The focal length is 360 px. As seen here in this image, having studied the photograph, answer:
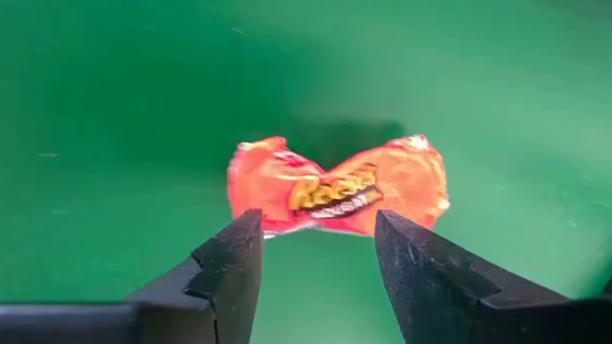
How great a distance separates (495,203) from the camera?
0.576 ft

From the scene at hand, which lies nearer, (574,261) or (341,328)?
(341,328)

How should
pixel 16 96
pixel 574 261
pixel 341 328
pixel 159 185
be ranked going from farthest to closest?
pixel 574 261 > pixel 341 328 > pixel 159 185 > pixel 16 96

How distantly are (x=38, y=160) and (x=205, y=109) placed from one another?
0.053 meters

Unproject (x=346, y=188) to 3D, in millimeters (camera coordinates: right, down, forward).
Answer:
(13, 6, 118)

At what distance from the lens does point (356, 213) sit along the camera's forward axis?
120 millimetres

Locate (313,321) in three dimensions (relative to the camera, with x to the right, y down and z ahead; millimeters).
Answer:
(4, 73, 174)

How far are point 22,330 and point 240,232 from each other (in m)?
0.054

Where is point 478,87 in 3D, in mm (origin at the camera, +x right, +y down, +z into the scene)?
(69, -34, 143)

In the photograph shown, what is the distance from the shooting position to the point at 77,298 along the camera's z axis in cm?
13.1

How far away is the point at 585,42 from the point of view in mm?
149

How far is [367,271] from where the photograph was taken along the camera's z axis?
0.170 meters

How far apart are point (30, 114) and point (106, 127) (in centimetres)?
2.0

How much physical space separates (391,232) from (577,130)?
0.136 m

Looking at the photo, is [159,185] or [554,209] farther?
[554,209]

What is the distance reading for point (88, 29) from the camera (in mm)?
96

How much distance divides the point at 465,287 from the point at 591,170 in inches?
6.76

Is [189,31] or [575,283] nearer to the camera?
[189,31]

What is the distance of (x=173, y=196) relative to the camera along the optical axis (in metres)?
0.125

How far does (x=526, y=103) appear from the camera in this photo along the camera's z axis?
0.504 feet

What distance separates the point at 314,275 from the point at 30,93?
12.5 centimetres

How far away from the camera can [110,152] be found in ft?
0.366

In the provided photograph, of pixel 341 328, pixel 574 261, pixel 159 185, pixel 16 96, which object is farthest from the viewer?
pixel 574 261
